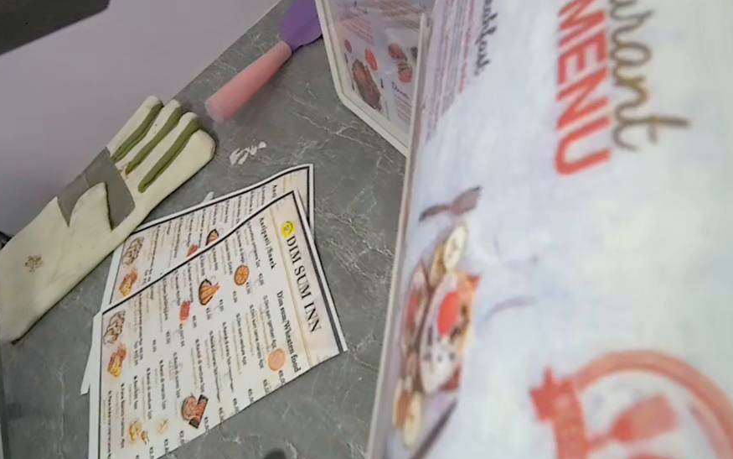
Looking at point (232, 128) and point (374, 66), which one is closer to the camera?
point (374, 66)

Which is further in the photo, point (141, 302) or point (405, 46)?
point (141, 302)

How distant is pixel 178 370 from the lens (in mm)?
419

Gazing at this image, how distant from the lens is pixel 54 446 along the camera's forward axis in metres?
0.434

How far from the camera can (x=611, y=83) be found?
0.231ft

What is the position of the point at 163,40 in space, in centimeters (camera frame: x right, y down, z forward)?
(-22.8, -19.8, 60.4)

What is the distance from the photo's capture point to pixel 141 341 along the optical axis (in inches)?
17.55

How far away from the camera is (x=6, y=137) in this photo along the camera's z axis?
23.02 inches

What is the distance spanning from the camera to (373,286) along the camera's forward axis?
38.6 centimetres

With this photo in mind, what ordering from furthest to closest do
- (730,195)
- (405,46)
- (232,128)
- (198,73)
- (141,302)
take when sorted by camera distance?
(198,73) → (232,128) → (141,302) → (405,46) → (730,195)

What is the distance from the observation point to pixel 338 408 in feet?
1.168

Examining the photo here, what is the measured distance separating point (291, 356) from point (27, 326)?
0.287m

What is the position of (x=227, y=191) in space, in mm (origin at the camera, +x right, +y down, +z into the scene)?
(-123, -33, 490)

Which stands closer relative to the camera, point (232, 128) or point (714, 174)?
point (714, 174)

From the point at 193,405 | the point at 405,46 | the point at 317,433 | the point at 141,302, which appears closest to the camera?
the point at 405,46

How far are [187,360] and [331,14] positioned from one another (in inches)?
10.04

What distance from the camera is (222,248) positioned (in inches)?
18.03

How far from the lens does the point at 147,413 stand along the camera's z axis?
0.413 metres

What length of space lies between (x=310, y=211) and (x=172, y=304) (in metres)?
0.132

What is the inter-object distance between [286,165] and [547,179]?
1.360 ft

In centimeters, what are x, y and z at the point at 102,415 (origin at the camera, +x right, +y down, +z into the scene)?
(-19.9, 12.8, 42.8)

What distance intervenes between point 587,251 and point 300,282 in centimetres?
35.1
